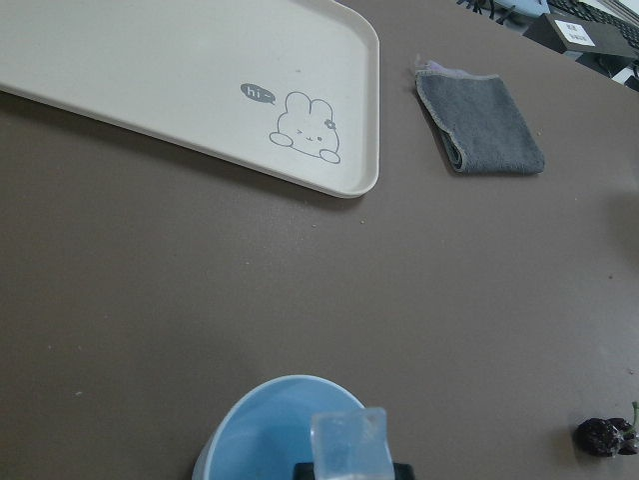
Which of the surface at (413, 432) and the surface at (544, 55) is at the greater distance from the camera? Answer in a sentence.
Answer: Of the pair the surface at (413, 432) and the surface at (544, 55), the one farther out is the surface at (544, 55).
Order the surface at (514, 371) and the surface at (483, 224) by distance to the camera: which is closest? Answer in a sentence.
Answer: Between the surface at (514, 371) and the surface at (483, 224), the lens is nearest to the surface at (514, 371).
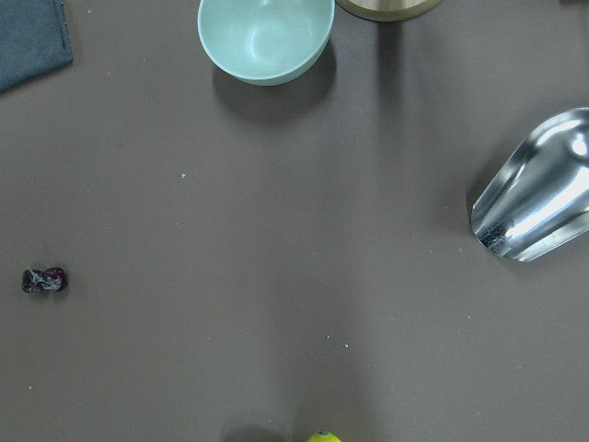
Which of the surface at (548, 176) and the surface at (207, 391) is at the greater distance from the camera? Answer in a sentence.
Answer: Of the pair the surface at (548, 176) and the surface at (207, 391), the one farther out is the surface at (207, 391).
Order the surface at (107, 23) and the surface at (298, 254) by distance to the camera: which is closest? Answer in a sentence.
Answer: Between the surface at (107, 23) and the surface at (298, 254), the lens is nearest to the surface at (298, 254).
